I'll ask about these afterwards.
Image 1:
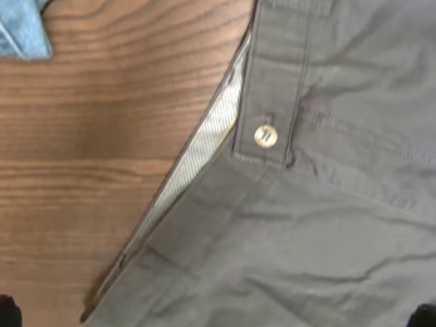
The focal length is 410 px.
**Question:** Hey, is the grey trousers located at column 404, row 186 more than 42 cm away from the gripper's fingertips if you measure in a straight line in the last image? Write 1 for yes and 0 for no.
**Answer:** 0

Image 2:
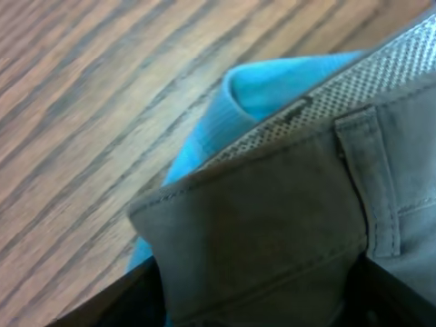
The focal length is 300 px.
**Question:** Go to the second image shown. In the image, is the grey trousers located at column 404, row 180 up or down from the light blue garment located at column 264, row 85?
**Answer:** down

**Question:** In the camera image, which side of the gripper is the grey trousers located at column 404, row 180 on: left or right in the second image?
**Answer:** right

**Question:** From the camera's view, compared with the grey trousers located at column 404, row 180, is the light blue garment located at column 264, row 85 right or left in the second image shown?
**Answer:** left

